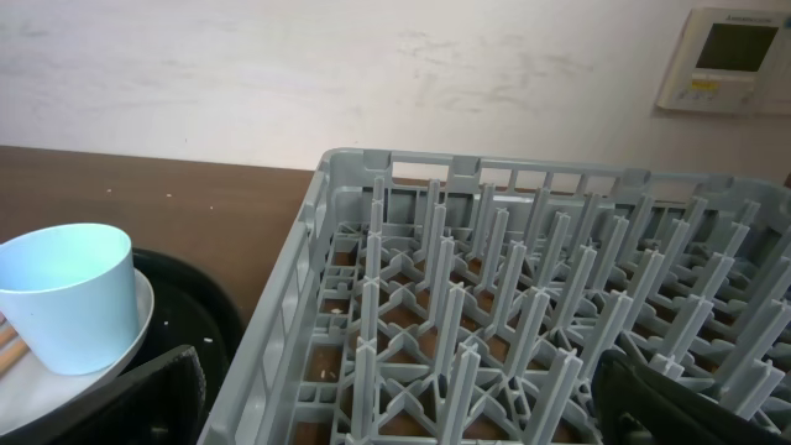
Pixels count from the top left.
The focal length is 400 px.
(1) With the gripper camera fixed, should the light-blue cup be shifted right or left to centre it horizontally?
Solution: Right
(2) For moving the light-blue cup to the plate @ (37,389), state the direction in the image: up or down.
Solution: Down
(3) Hey, can you tell me whether the gripper is to the left of the plate @ (37,389)? Reply YES or NO.
Solution: NO
(4) Would the gripper's fingertips pass the plate @ (37,389) on a forward move of 50 mm? Reply YES or NO.
Solution: NO
